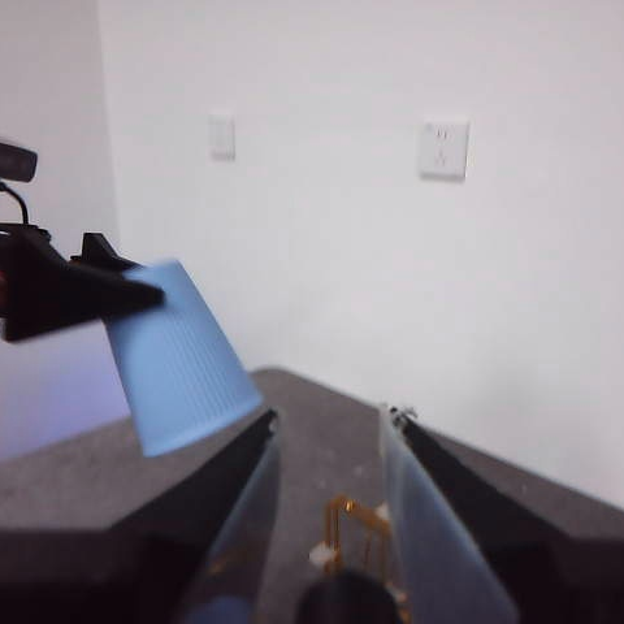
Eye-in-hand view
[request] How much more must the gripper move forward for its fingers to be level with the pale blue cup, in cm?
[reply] 16.2
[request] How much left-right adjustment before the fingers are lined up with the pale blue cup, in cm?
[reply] left: 8.1
